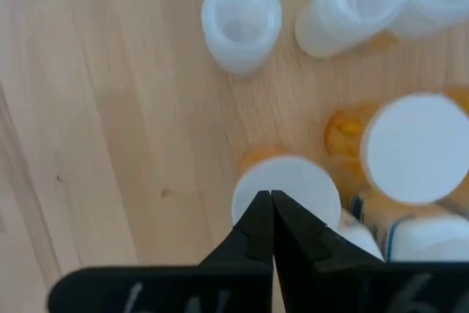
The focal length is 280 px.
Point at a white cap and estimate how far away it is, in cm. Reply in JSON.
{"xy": [417, 143], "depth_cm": 11.0}
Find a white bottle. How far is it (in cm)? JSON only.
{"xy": [241, 22], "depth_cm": 11.0}
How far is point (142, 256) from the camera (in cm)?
34.0
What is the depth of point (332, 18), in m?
0.112
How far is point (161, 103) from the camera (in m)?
0.311
